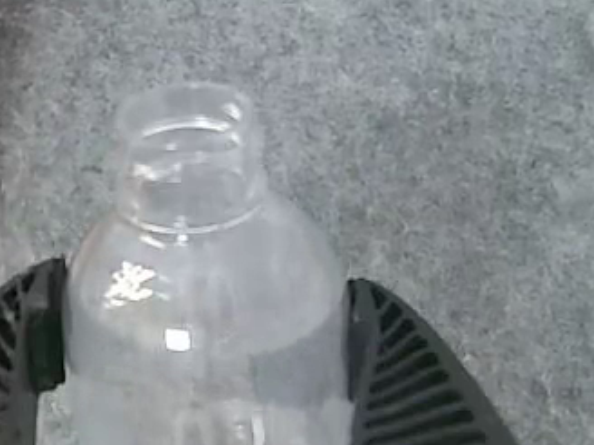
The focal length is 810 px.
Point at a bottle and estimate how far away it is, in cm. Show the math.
Location: (207, 319)
Endpoints: (68, 348), (343, 337)
Size in the image = √((343 − 68)² + (348 − 337)²) = 275 px
Actual size ≈ 4.5 cm
Depth = focal length × actual size / size in the image = 810 × 4.5 / 275 = 13.3 cm
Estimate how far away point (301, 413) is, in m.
0.138
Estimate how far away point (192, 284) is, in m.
0.134
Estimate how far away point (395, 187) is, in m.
0.284
